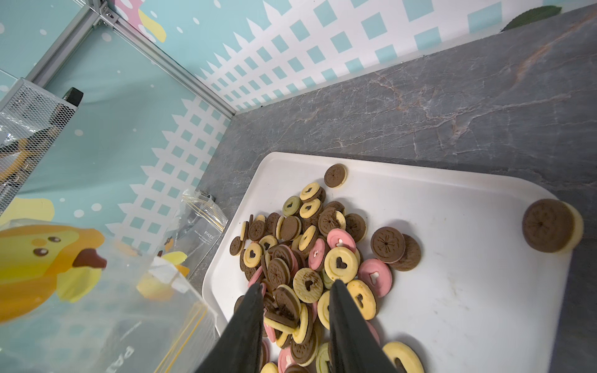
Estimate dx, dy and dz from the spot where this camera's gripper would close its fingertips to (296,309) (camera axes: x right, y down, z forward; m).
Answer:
(0.002, 0.065, 0.105)

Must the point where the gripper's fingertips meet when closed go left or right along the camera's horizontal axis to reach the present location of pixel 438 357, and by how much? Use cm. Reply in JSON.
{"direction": "right", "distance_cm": 10.2}

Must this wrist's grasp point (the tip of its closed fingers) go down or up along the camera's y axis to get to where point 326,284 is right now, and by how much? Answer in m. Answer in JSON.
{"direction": "down", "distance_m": 0.049}

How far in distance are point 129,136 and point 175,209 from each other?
249 mm

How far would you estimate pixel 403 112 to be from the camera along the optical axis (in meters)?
0.260

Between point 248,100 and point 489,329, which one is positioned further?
point 248,100

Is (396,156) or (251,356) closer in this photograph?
(251,356)

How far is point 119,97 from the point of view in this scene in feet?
1.969

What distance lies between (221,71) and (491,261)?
673 mm

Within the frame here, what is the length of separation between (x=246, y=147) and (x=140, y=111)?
371 mm

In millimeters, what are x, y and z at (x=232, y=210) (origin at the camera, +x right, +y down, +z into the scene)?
(-132, 62, 455)

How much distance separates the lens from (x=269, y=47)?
0.457 meters

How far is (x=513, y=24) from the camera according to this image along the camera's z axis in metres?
0.220

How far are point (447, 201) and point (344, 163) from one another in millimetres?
122

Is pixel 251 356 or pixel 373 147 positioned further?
pixel 373 147

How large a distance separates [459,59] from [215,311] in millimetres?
463

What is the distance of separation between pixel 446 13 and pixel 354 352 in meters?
0.377

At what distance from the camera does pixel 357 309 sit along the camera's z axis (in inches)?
3.04

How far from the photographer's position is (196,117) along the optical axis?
735 millimetres

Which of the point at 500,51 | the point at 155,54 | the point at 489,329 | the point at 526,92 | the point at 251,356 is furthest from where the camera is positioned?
the point at 155,54

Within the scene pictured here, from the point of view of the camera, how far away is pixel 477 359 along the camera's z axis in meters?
0.135

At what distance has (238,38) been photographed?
0.471 meters

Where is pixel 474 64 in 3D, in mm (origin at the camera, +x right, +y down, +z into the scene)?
(195, -116, 225)

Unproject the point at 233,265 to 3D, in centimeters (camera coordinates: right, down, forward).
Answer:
(-10.4, 13.7, 36.3)

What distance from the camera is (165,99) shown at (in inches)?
26.46

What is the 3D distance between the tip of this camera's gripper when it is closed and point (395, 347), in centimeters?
12.2

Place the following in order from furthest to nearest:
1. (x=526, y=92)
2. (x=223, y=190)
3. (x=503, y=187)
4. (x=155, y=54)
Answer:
1. (x=155, y=54)
2. (x=223, y=190)
3. (x=526, y=92)
4. (x=503, y=187)
